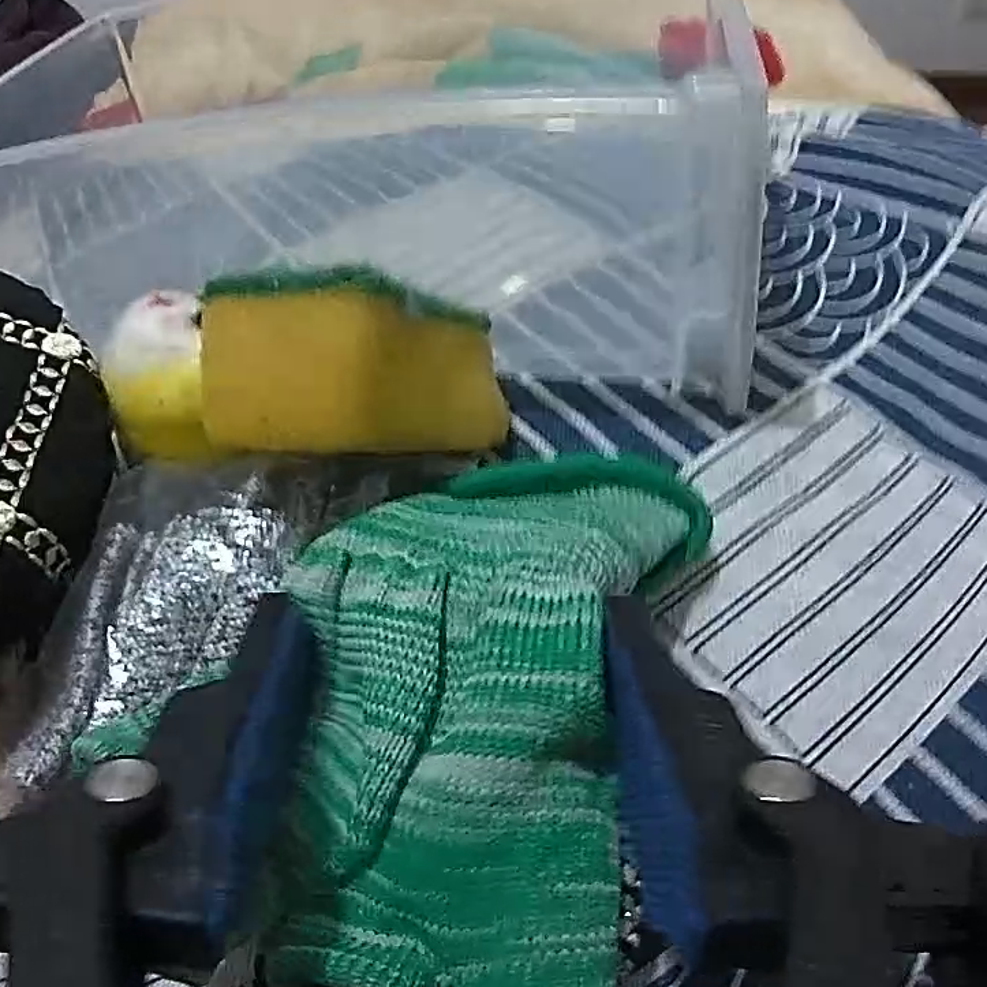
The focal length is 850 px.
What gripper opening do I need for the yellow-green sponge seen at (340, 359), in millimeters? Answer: 30
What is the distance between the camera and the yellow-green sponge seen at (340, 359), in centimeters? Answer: 13.3
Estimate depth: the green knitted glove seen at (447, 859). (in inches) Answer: 3.6
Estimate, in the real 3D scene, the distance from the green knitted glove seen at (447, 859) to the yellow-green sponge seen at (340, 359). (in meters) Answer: 0.076
